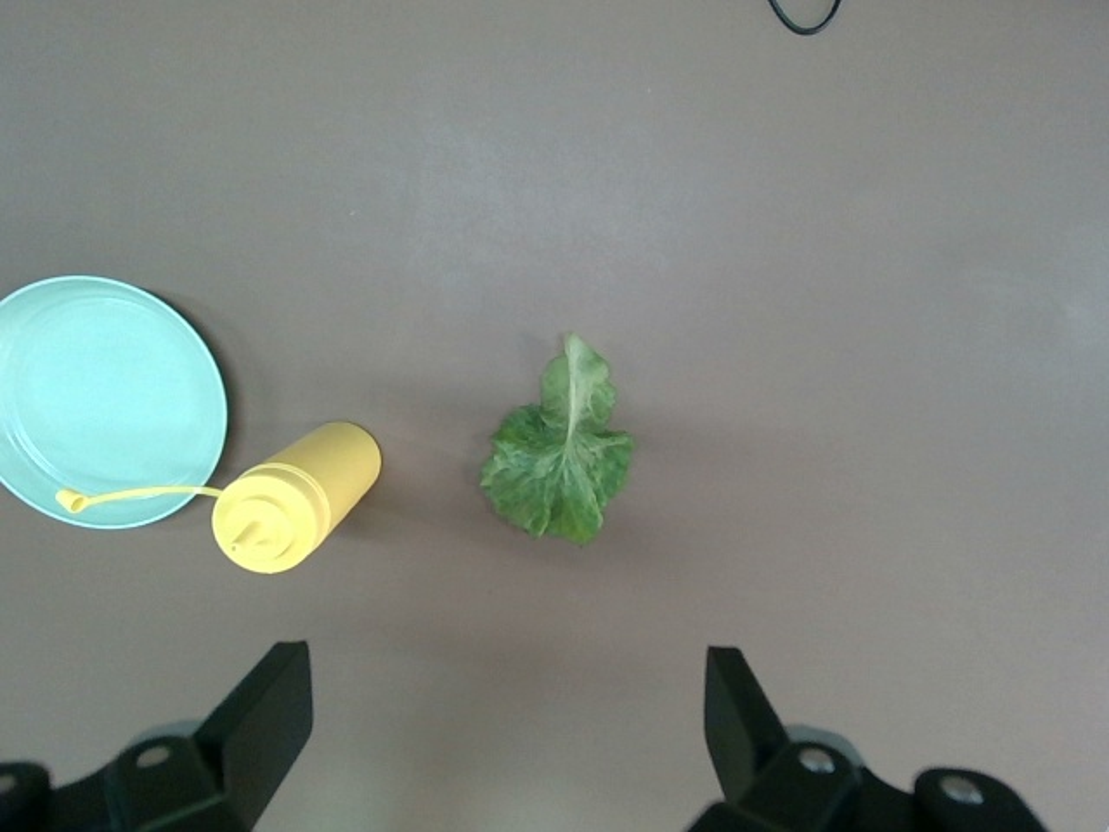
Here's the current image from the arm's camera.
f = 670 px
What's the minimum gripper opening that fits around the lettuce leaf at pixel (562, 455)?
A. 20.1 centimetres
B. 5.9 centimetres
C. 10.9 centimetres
C
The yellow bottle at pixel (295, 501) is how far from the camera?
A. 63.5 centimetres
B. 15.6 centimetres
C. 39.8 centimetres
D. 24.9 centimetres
C
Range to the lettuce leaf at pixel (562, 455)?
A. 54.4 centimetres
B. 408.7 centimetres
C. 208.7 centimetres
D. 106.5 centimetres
A
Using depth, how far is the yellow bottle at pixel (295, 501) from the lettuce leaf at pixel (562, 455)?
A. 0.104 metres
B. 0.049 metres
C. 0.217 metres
C
